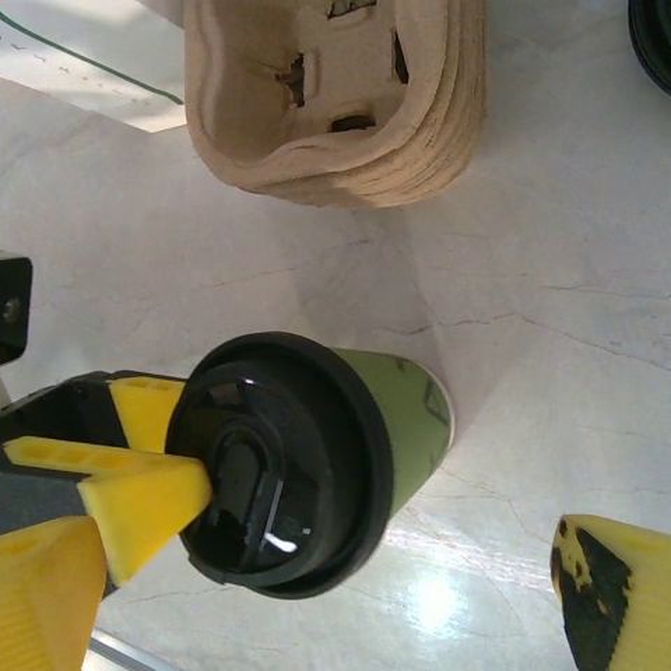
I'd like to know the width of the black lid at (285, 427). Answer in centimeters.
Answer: 5.8 cm
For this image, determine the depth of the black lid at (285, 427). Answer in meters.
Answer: 0.161 m
